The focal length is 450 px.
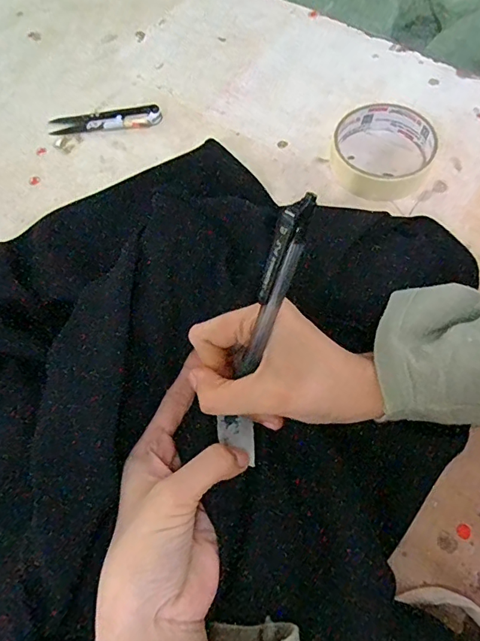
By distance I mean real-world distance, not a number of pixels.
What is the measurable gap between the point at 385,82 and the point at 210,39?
0.603 feet

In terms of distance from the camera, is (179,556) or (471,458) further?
(471,458)

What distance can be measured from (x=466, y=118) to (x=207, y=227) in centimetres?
25.5

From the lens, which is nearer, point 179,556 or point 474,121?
point 179,556

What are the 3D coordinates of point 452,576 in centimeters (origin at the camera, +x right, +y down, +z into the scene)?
(12.0, 14.5, 25.5)

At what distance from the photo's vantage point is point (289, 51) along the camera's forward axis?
448 mm

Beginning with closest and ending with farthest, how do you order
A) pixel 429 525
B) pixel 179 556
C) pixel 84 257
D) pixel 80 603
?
pixel 179 556 < pixel 80 603 < pixel 429 525 < pixel 84 257

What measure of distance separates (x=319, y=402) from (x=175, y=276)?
15.9 cm

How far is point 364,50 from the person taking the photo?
444 mm

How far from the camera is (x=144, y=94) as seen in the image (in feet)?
1.408

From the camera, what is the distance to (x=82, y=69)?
17.89 inches

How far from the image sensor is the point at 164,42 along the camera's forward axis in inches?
18.34

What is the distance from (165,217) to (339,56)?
251mm

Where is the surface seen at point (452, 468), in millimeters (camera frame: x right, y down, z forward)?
(131, 92, 278)

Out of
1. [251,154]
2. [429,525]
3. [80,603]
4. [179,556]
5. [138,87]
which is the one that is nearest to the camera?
[179,556]

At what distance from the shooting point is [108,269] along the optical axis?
1.150 feet

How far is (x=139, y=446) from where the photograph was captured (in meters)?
0.258

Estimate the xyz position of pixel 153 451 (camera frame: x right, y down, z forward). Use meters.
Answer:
(-0.049, 0.075, 0.256)

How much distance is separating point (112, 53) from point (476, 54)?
580 mm

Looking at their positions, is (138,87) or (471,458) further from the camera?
(138,87)

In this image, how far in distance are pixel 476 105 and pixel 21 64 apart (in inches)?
17.47

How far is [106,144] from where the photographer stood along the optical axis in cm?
40.8

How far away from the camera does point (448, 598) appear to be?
9.69 inches
